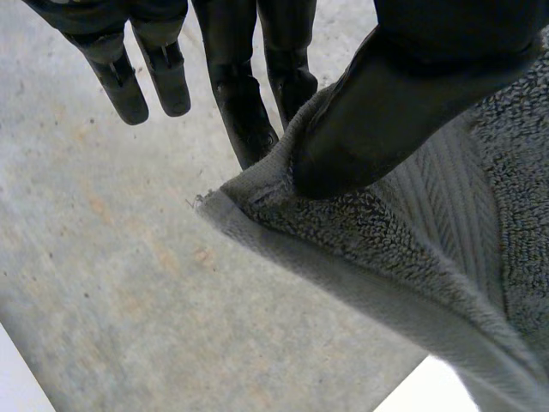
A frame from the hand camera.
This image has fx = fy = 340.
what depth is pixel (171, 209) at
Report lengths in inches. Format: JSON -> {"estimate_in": 24.7}
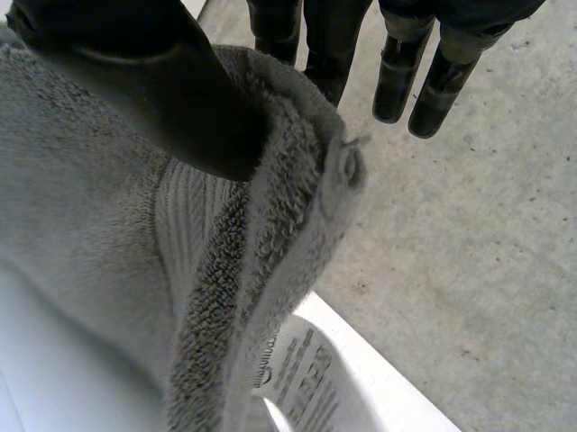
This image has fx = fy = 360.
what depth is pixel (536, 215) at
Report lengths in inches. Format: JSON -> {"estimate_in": 21.7}
